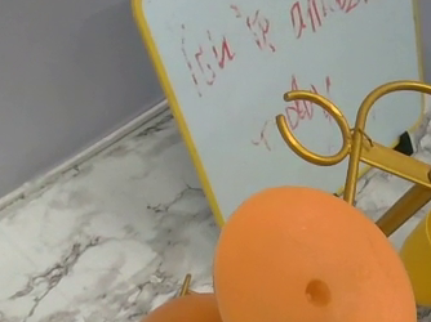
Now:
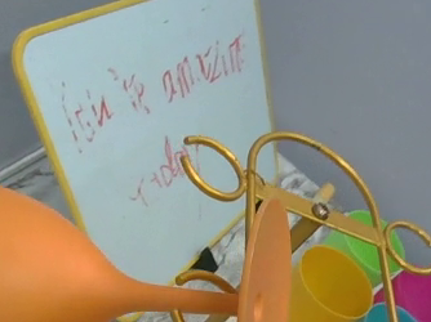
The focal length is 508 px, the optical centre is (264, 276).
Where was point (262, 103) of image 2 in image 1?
[408, 32]
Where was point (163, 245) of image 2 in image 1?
hidden
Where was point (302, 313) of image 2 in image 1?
[425, 273]
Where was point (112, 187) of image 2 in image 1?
[234, 131]
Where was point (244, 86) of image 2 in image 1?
[387, 14]
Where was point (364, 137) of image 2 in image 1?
out of view
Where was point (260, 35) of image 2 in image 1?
out of view
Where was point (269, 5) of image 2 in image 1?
out of view
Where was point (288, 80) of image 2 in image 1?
out of view
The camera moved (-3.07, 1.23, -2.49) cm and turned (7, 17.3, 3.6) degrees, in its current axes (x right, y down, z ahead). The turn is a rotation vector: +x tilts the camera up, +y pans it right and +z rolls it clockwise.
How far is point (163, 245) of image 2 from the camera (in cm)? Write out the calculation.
Same point in image 1: hidden, so can't triangulate
Depth by eye ≈ 54.6 cm
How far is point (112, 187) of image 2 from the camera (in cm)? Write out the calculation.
Same point in image 1: (234, 131)
Lens distortion: small
Without the rotation = (234, 131) rotated by (-7, -17.3, -3.6) degrees = (68, 196)
Shift in x = 68 − 112 = -44 px
Pixels from centre = 68 − 264 = -196 px
Depth = (focal length × move right − pixels from centre × move ahead) / shift = (508 × (-3.07) − (-196) × (-2.49)) / (-44) = (-1559.56 − 488.04) / (-44) = -2047.6 / (-44) = 46.5 cm
